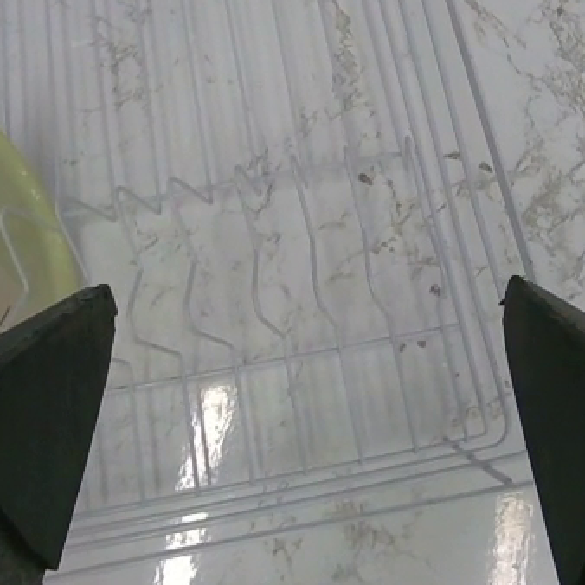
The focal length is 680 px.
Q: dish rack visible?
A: Yes
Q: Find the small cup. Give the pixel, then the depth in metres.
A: Small cup not found
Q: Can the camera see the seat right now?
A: No
